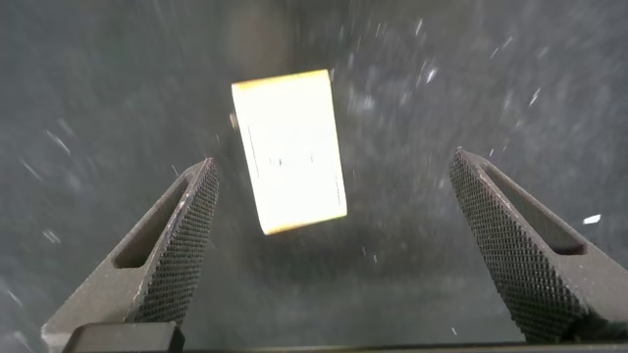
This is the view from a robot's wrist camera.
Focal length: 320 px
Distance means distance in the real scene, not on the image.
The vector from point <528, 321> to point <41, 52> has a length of 0.253 meters.
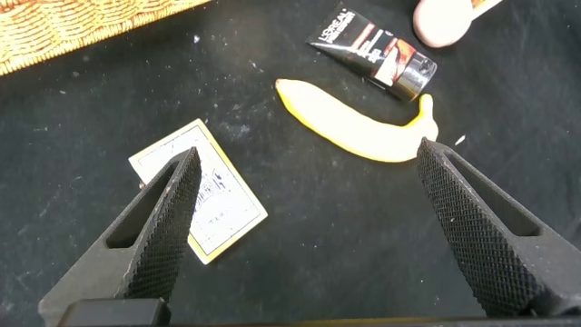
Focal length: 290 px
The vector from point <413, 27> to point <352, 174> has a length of 0.223 meters.
